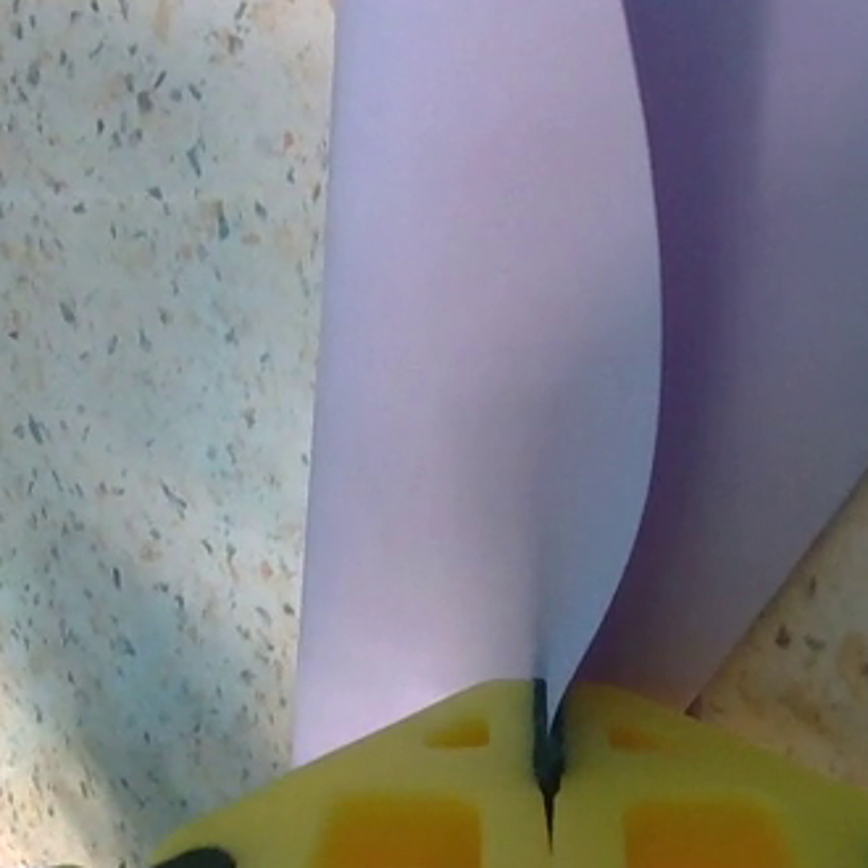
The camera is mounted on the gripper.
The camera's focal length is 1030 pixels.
Question: alignment move for the paper located at (729, 224)? Answer in a sentence.
Answer: Relative to where the gripper currently aims, the paper located at (729, 224) lies 0.013 metres to the right and 0.046 metres up.

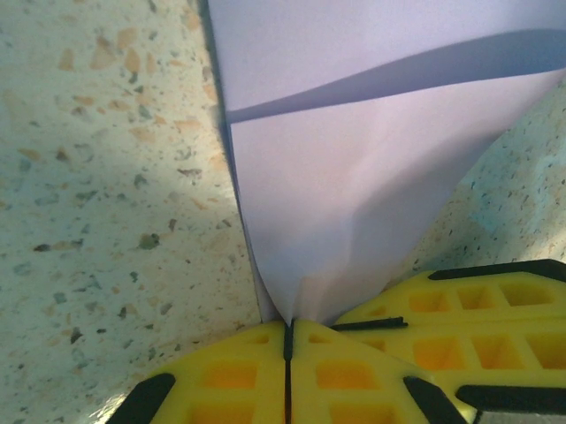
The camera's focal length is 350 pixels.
Question: alignment move for the paper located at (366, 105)? Answer in a sentence.
Answer: Relative to where the gripper currently aims, the paper lies 0.017 metres to the right and 0.059 metres up.

